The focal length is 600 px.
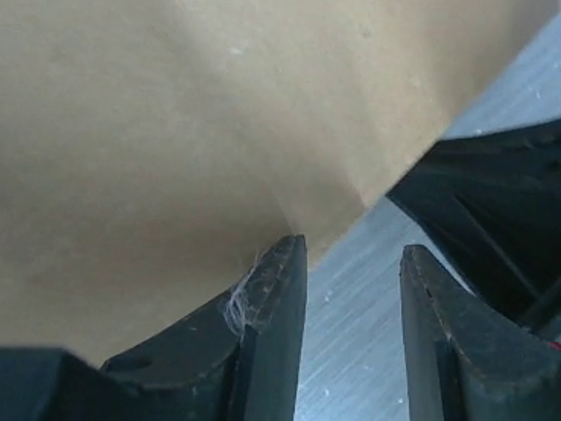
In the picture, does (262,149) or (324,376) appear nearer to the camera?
(262,149)

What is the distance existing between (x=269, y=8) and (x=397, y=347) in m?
0.196

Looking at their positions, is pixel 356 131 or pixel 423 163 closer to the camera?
pixel 356 131

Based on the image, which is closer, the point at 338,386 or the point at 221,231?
the point at 221,231

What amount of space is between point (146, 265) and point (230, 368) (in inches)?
2.70

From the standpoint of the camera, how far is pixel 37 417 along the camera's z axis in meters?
0.035

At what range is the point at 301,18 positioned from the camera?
0.133 metres

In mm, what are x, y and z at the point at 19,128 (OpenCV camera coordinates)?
(-49, -16, 117)

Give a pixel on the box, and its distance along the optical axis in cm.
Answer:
(172, 35), 12.3 cm

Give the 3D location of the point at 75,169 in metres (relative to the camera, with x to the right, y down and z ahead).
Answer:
(-0.041, -0.008, 0.125)

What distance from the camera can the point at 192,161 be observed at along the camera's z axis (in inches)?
5.32

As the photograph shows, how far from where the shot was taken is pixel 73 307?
0.134 m

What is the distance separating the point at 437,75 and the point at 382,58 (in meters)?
0.020

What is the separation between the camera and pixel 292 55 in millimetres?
136

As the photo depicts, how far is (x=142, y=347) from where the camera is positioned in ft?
0.279

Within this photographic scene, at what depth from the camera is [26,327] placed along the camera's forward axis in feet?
0.429

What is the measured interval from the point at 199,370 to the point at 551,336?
134mm

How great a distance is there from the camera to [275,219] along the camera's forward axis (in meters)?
0.150
